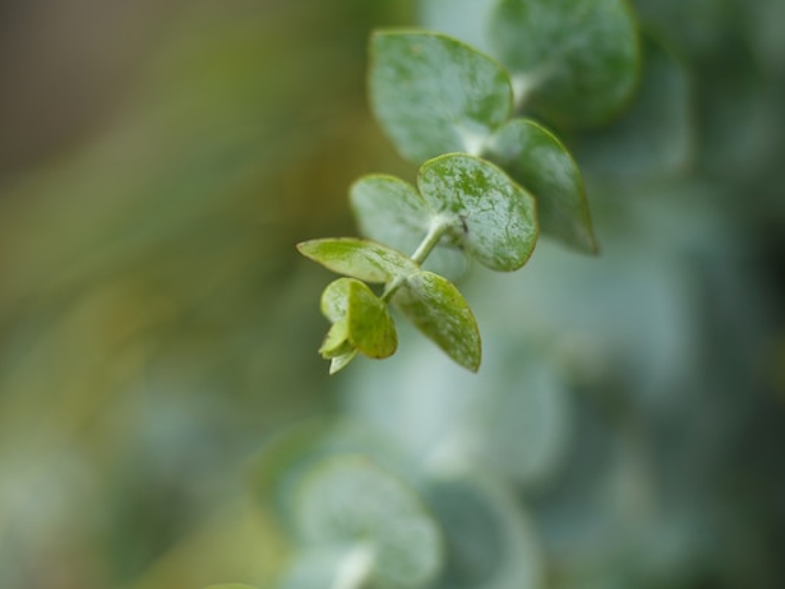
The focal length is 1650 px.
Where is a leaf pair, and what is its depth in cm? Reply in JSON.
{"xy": [372, 311], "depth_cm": 25.6}
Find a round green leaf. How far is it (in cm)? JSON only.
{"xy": [568, 50], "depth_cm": 31.7}
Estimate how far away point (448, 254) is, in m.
0.283
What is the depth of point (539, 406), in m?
0.399
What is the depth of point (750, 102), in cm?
41.1
